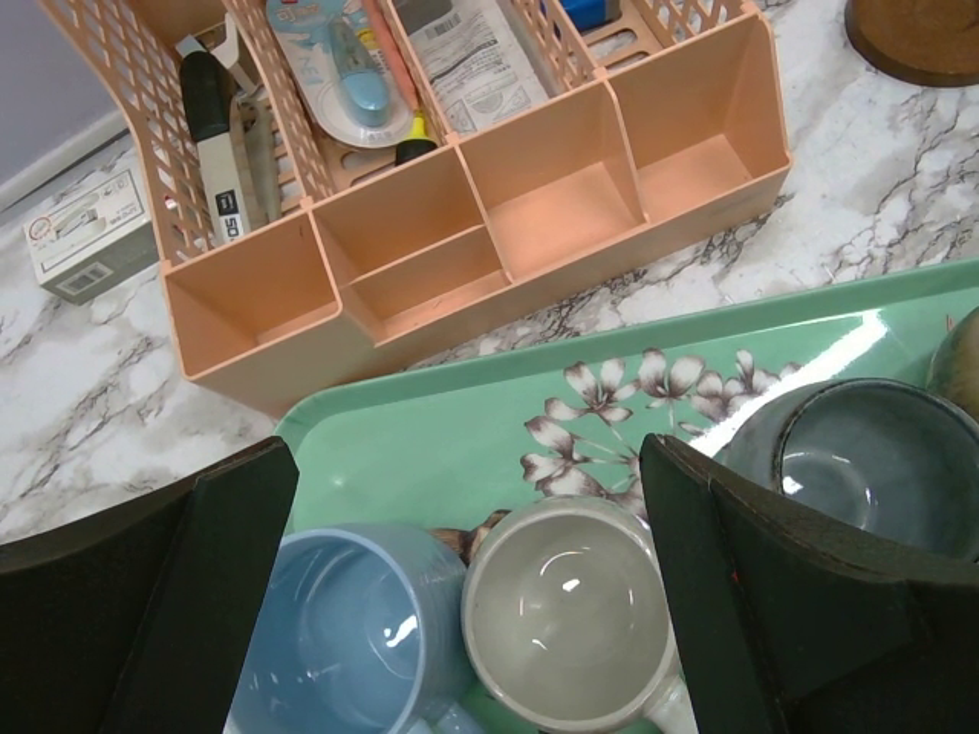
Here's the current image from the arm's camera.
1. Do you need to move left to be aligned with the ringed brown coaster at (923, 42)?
no
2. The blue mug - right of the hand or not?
no
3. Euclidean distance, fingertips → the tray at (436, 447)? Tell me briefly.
My estimate: 0.191 metres.
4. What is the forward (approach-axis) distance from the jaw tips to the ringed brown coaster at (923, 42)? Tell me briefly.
About 0.303 metres.
